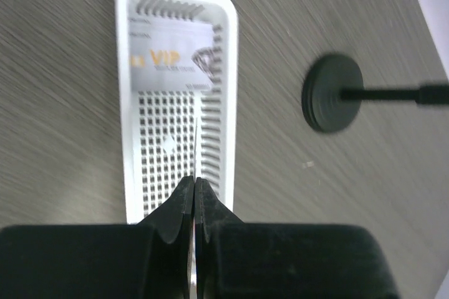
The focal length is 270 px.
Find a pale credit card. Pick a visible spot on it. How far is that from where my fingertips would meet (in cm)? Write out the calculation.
Where the fingertips would meet: at (191, 183), depth ≈ 14.9 cm
Pale credit card: at (171, 43), depth ≈ 24.4 cm
Forward = object depth - fingertip depth = 24.4 - 14.9 = 9.5 cm
Right of the fingertips ≈ -2.1 cm
Down from the fingertips ≈ -11.6 cm
Total distance = √(forward² + right² + down²) = √(9.5² + (-2.1)² + (-11.6)²) = 15.1 cm
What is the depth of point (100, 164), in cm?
24.8
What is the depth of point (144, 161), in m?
0.265
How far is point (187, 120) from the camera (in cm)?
27.6
